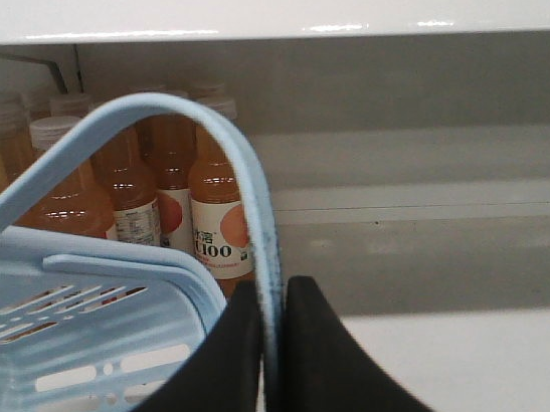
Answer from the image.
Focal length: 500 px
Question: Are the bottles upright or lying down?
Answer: The bottles are standing upright.

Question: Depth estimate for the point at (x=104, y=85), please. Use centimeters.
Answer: 56.4 centimetres

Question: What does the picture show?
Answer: A pale blue plastic basket with a raised handle is in front of a shelf that has orange-brown bottles on the left and is empty on the right.

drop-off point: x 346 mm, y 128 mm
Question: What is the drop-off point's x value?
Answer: The drop-off point's x value is 346 mm.

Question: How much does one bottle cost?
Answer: Can't tell from the photo.

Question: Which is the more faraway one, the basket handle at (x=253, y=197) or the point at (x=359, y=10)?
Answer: The point at (x=359, y=10)

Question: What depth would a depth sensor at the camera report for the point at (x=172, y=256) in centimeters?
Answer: 22.3 centimetres

